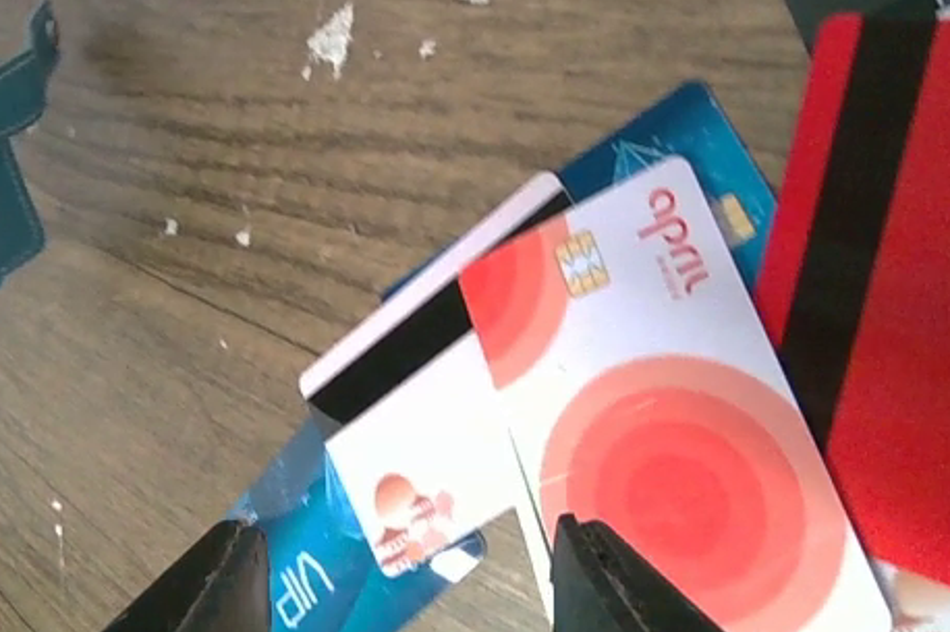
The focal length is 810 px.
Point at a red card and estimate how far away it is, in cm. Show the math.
Location: (909, 297)
Edge pixels: (910, 23), (910, 568)
Size in the image = 568 - 23 = 545 px
Real size: about 8.6 cm
Distance = focal length * real size / size in the image = 810 * 8.6 / 545 = 12.8 cm
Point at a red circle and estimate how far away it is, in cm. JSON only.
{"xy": [679, 452], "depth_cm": 14.6}
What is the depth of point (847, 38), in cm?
13.4
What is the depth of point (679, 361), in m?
0.147
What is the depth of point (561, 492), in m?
0.160
